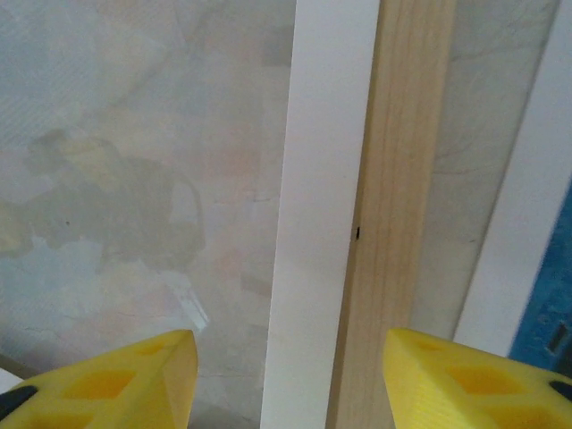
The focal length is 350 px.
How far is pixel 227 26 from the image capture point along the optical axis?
0.14 metres

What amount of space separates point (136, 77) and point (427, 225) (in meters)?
0.14

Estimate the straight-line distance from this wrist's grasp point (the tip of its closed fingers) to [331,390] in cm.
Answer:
5.2

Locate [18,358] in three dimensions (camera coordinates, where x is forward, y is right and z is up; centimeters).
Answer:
(24.0, -18.2, -9.9)

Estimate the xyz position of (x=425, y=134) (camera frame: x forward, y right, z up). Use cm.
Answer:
(9.9, 4.1, 2.3)

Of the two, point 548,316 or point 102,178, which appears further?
point 102,178

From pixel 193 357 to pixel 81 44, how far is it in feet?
0.54

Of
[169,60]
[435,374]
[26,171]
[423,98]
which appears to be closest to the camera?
[435,374]

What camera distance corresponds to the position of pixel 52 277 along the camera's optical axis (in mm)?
212

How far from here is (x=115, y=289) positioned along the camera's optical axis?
19.1 centimetres

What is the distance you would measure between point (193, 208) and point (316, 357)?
84 millimetres

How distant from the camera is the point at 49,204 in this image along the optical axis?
0.663 ft

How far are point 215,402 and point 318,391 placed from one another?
0.219 ft

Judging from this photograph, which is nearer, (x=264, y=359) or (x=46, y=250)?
(x=264, y=359)

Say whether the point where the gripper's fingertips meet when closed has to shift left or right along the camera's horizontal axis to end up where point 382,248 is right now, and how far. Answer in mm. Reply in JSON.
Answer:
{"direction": "right", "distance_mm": 29}

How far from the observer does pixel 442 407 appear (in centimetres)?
6.1

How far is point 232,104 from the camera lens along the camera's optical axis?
0.14 metres

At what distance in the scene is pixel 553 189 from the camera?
10.6 cm

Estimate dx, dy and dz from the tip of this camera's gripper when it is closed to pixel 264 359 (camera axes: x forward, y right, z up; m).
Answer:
(0.067, -0.009, -0.031)

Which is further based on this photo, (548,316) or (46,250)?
(46,250)

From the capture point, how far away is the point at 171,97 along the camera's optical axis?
157mm

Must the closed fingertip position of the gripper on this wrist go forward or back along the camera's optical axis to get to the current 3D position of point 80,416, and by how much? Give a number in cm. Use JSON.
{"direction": "back", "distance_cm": 3.4}

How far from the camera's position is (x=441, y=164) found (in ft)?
0.39

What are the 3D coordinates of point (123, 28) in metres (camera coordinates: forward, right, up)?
(0.161, -0.073, 0.087)

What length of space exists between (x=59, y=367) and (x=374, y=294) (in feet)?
0.71

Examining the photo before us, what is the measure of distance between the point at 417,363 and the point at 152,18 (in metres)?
0.17

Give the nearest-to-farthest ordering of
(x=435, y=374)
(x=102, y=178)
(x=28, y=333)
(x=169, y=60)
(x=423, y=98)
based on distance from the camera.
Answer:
(x=435, y=374) → (x=423, y=98) → (x=169, y=60) → (x=102, y=178) → (x=28, y=333)
